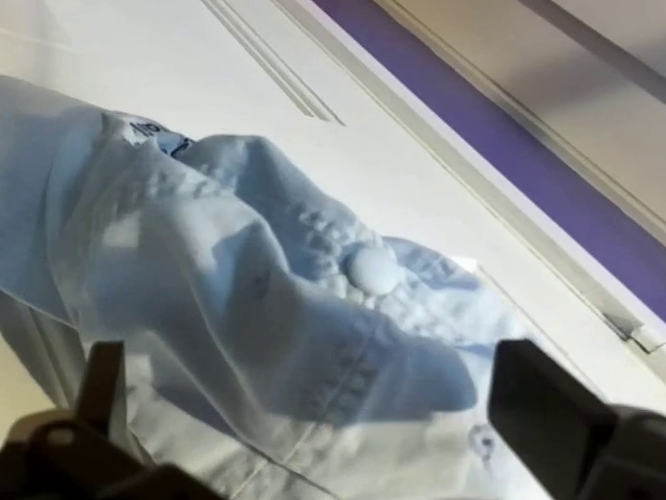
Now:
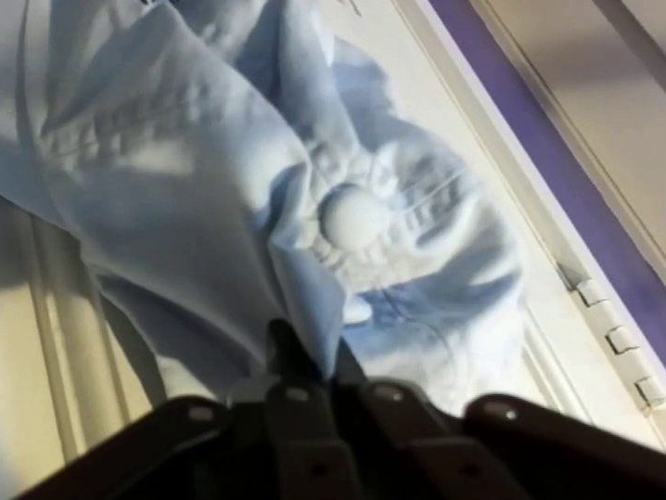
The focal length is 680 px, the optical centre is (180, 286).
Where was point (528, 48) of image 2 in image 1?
[502, 81]
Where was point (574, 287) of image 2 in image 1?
[628, 335]
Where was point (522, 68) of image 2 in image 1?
[504, 101]
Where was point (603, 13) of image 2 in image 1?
[567, 35]
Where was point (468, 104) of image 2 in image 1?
[468, 173]
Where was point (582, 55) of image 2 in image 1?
[558, 77]
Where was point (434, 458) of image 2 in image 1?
on the gripper
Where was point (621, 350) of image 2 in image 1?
out of view
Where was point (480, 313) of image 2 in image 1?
out of view
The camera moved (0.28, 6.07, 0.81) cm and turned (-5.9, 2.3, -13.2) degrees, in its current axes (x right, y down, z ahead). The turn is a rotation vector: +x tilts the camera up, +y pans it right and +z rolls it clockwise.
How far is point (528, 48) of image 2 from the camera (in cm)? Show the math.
In image 1: (502, 81)
Lens distortion: small
Corrected for the turn = (502, 81) rotated by (5.9, -2.3, 13.2) degrees = (525, 86)
Disparity in y = 86 - 48 = 38 px
Pixels from centre = 86 - 286 = -200 px
Depth = (focal length * move down - pixels from centre * move ahead) / disparity = (680 * 6.07 - (-200) * 0.81) / 38 = (4127.6 - (-162)) / 38 = 4289.6 / 38 = 112.9 cm
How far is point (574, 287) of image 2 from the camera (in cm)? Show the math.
In image 1: (628, 335)
Lens distortion: small
Corrected for the turn = (628, 335) rotated by (5.9, -2.3, 13.2) degrees = (572, 360)
Disparity in y = 360 - 287 = 73 px
Pixels from centre = 360 - 286 = 74 px
Depth = (focal length * move down - pixels from centre * move ahead) / disparity = (680 * 6.07 - 74 * 0.81) / 73 = (4127.6 - 59.94) / 73 = 4067.66 / 73 = 55.7 cm
